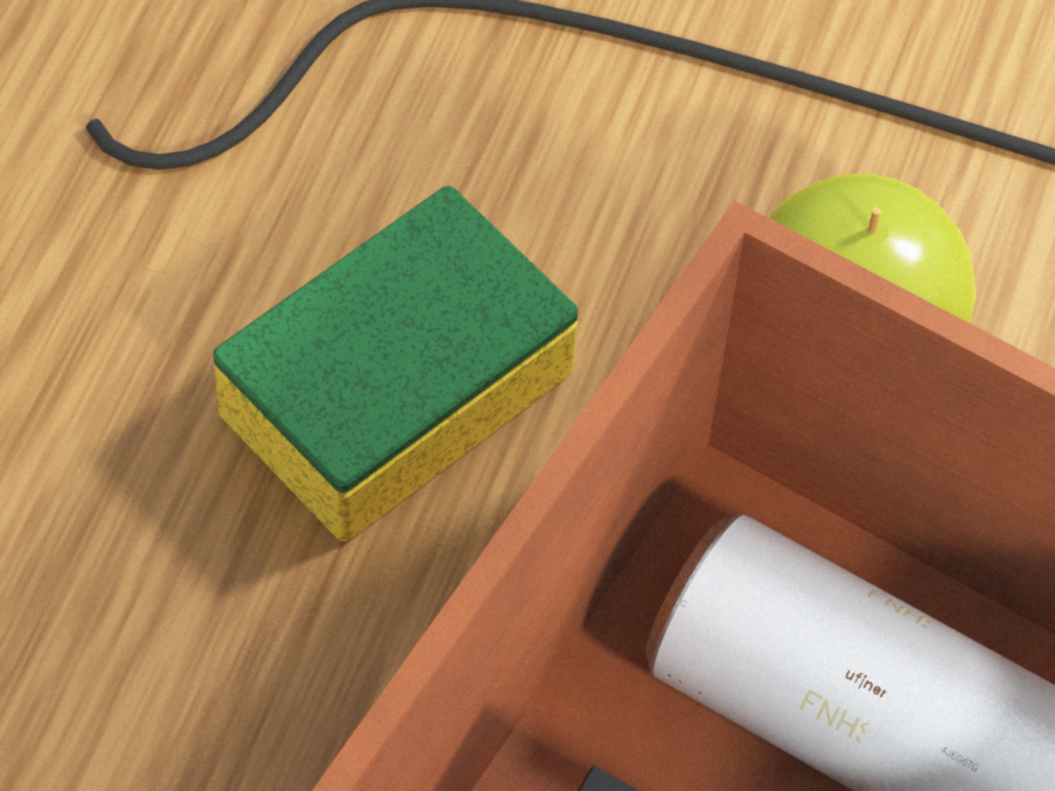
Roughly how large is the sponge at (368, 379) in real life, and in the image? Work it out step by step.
Physical size ≈ 10.0 cm
Edges: (262, 459), (528, 259)
Apparent size = √((528 - 262)² + (459 - 259)²) = 333 px
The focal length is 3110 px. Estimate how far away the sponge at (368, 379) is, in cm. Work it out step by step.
Depth = focal length · physical size / apparent size = 3110 · 10.0 / 333 = 93.4 cm
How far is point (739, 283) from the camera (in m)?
0.863
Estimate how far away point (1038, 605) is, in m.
0.907
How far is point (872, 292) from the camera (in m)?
0.834
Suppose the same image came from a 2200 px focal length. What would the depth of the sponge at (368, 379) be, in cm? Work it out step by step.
Depth = focal length · physical size / apparent size = 2200 · 10.0 / 333 = 66.1 cm
